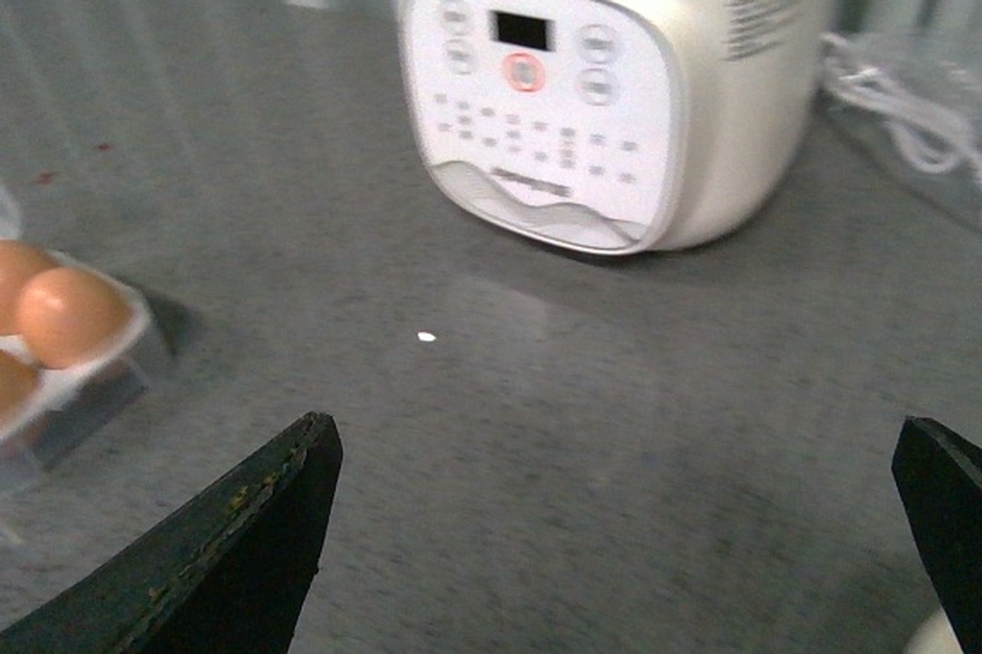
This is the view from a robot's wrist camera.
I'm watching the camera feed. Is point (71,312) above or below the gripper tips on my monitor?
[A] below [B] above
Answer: [B] above
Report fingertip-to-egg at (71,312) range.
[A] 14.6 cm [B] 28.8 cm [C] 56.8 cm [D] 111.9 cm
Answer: [B] 28.8 cm
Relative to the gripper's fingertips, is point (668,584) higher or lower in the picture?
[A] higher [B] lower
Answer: [B] lower
